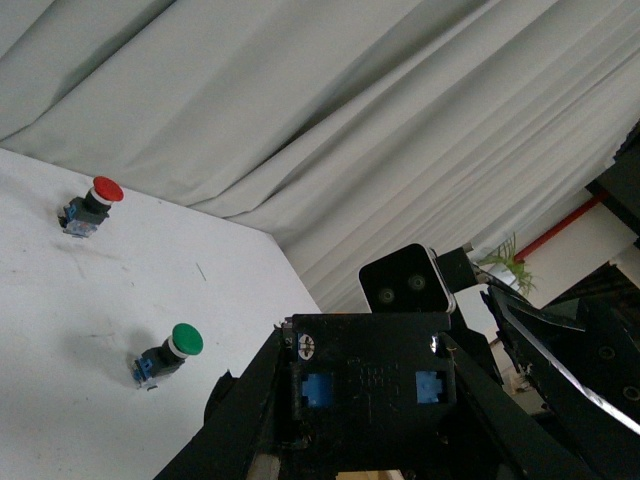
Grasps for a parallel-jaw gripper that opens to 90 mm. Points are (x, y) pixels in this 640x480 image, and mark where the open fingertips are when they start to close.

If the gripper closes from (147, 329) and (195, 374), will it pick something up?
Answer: Yes

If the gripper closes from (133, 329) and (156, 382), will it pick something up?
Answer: No

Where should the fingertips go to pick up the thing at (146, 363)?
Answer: [[159, 330], [179, 377]]

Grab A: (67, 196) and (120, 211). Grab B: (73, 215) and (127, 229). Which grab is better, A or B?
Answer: A

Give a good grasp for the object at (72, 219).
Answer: [[82, 184], [106, 222]]

